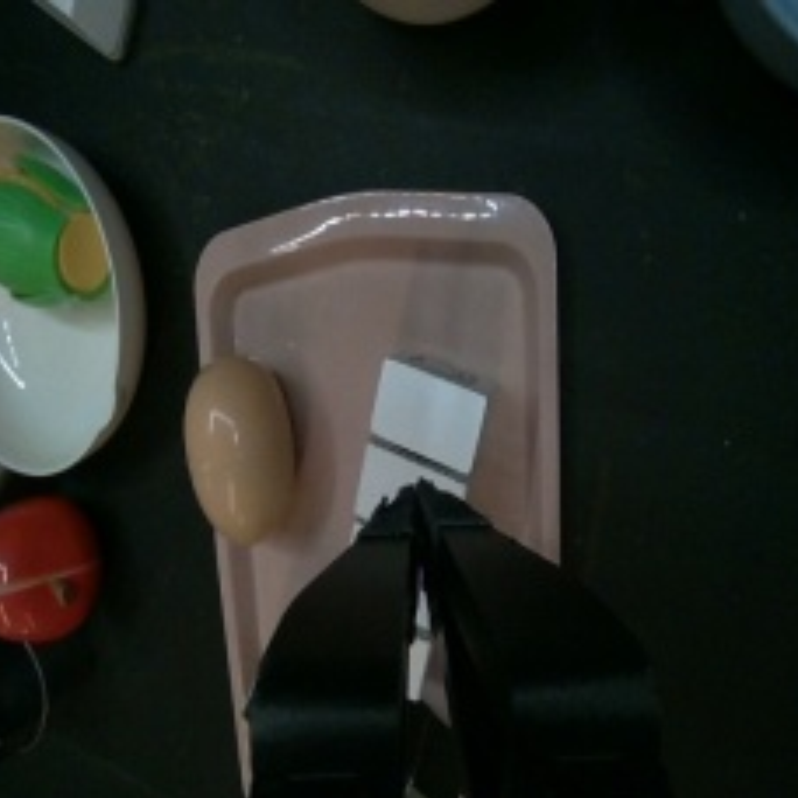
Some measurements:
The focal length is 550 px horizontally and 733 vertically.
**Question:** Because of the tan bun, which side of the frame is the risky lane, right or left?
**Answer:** left

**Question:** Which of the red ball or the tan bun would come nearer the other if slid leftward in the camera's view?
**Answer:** the tan bun

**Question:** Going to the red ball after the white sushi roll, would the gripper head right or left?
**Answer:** left

